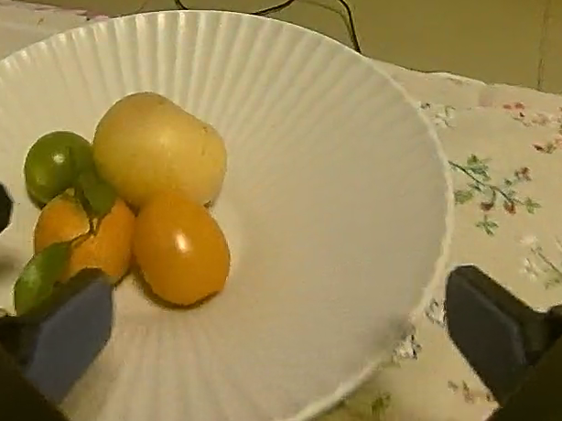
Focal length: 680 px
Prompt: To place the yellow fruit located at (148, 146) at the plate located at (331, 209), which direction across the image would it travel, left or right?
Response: Right.

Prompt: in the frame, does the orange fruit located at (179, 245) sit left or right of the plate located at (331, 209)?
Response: Left.

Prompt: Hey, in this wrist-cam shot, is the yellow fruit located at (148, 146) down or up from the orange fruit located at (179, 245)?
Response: Up.

